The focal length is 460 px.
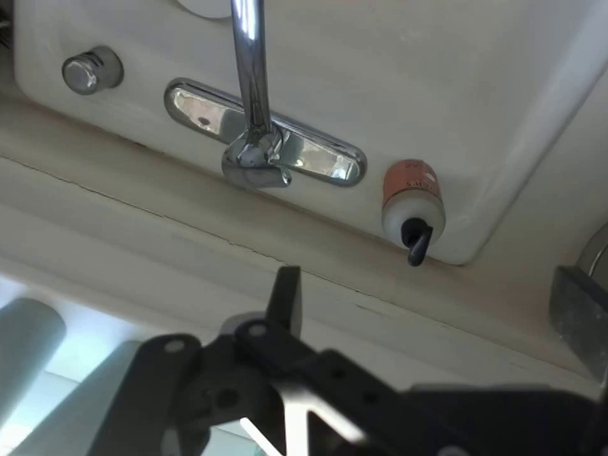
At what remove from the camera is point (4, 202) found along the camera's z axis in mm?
498

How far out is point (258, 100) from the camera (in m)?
0.480

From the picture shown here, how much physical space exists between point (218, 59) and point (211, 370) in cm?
49.7

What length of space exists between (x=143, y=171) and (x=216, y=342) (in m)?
0.517

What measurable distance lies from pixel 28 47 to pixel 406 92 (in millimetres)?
449

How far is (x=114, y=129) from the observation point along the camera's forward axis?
61.3 centimetres

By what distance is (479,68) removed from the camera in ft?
1.622

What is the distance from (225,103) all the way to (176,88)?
0.060 m

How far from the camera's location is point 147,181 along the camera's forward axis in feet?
1.921

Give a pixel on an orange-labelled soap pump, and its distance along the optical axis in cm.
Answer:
[415,190], 46.9 cm

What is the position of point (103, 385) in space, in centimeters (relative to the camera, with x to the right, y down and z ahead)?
(-15.6, 12.4, 37.7)

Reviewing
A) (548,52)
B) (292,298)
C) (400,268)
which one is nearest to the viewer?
(292,298)

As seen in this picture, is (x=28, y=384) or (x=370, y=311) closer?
(x=28, y=384)

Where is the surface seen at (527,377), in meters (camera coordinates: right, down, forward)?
(0.266, 0.178, 0.534)

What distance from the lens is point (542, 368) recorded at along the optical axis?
1.812ft

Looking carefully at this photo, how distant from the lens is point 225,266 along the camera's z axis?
540 mm

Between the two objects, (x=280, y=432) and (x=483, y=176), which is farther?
(x=483, y=176)

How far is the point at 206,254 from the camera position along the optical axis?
545 millimetres
